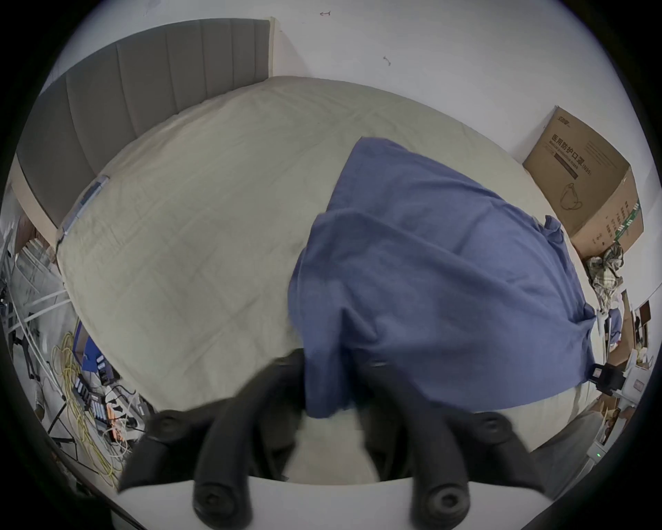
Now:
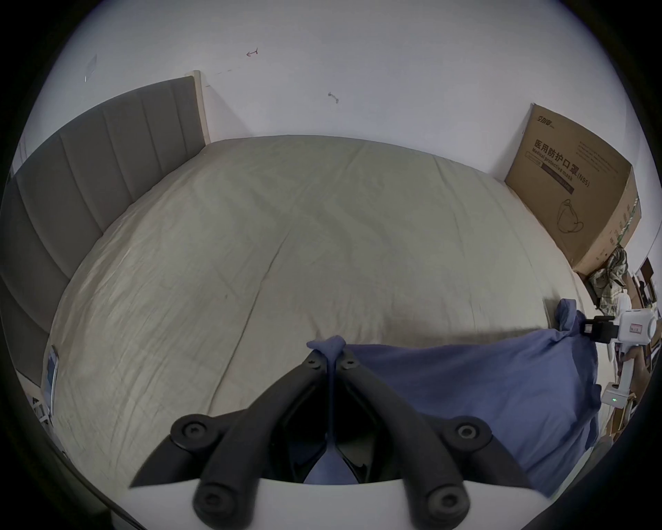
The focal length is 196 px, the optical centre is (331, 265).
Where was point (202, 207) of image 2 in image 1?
[289, 98]
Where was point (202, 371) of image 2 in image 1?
[301, 145]
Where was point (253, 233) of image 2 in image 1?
[334, 111]
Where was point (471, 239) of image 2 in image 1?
[479, 161]
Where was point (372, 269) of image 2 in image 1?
[411, 140]
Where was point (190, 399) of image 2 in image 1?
[288, 154]
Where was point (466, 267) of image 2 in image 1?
[472, 166]
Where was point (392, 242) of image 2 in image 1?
[424, 137]
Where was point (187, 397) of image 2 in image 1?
[286, 153]
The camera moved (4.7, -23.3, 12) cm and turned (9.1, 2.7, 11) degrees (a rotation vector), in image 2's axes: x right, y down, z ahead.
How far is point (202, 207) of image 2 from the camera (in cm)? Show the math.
Same point in image 1: (289, 98)
Lens distortion: too large to triangulate
Estimated depth ≈ 32.7 cm
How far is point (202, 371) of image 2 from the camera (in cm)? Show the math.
Same point in image 1: (301, 145)
Lens distortion: too large to triangulate
Estimated depth ≈ 15.4 cm
